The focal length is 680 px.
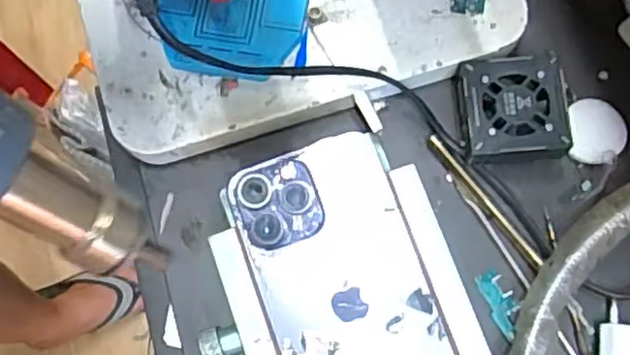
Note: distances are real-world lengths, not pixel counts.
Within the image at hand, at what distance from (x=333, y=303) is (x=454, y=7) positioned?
7.52 inches

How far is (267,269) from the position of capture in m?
0.324

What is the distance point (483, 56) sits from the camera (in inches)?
15.38

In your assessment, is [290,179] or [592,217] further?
[592,217]

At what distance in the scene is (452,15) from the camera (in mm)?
397

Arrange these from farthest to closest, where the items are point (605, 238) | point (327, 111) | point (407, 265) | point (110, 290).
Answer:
point (110, 290) → point (327, 111) → point (605, 238) → point (407, 265)

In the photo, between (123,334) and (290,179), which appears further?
(123,334)

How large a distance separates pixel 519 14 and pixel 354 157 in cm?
14.4

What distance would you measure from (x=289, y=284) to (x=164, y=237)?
112 millimetres

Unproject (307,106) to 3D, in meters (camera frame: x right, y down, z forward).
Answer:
(-0.004, -0.041, 0.390)

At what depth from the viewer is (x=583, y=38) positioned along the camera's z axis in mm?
414

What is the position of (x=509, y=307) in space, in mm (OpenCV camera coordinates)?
(111, 74, 380)

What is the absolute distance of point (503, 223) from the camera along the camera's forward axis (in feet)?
1.281

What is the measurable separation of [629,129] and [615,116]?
0.012 metres

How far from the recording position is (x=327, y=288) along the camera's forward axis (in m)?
0.320

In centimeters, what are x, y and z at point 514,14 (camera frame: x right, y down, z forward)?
(11.6, -9.5, 39.4)

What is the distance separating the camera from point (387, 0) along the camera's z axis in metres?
0.403

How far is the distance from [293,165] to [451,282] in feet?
0.311

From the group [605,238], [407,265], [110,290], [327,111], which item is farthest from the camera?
[110,290]

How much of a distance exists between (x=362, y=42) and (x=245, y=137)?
88mm

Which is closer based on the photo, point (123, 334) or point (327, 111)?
point (327, 111)

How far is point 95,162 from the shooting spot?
103.2 cm

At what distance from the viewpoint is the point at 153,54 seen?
400mm
